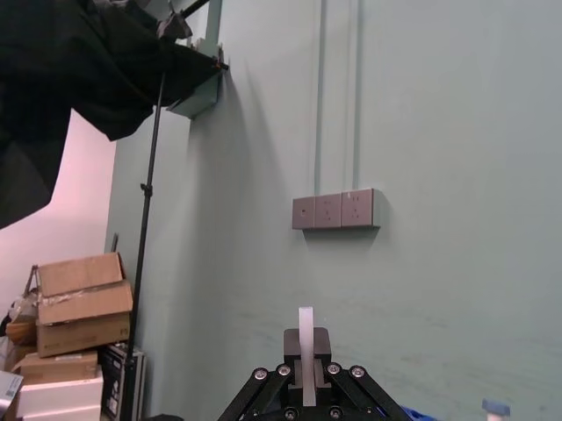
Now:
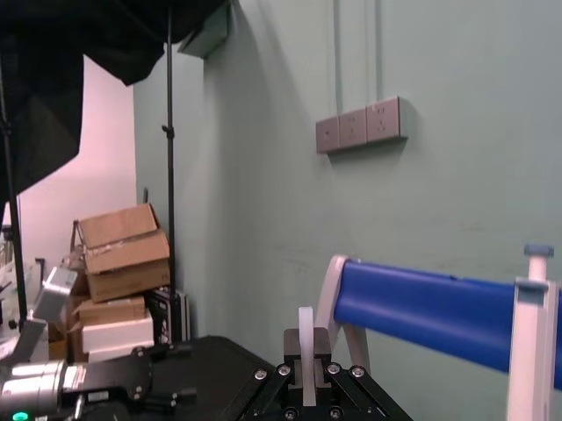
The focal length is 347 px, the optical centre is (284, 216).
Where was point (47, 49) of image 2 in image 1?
[36, 100]
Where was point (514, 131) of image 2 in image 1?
[476, 237]
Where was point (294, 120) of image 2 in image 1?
[273, 192]
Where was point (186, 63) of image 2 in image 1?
[173, 121]
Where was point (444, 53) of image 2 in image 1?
[415, 156]
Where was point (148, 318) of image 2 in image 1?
[99, 378]
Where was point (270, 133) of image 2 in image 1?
[248, 201]
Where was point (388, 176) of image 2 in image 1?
[359, 261]
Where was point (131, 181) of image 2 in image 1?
[101, 225]
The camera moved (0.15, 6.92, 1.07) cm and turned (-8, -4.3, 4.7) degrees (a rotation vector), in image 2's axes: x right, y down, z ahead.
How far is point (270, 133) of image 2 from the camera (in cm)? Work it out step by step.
Match in image 1: (248, 201)
Lens distortion: small
Corrected for the turn = (248, 201) rotated by (8, 4.3, -4.7) degrees = (271, 154)
Shift in y = 154 - 133 = 21 px
Pixels from centre = 154 - 216 = -62 px
Depth = (focal length · move down - pixels from centre · move ahead) / shift = (347 · 6.92 - (-62) · 1.07) / 21 = (2401.24 - (-66.34)) / 21 = 2467.58 / 21 = 117.5 cm
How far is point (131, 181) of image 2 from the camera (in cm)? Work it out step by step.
Match in image 1: (101, 225)
Lens distortion: small
Corrected for the turn = (101, 225) rotated by (8, 4.3, -4.7) degrees = (132, 190)
Shift in y = 190 - 181 = 9 px, too small to triangulate
Estimated depth ≈ 256.7 cm
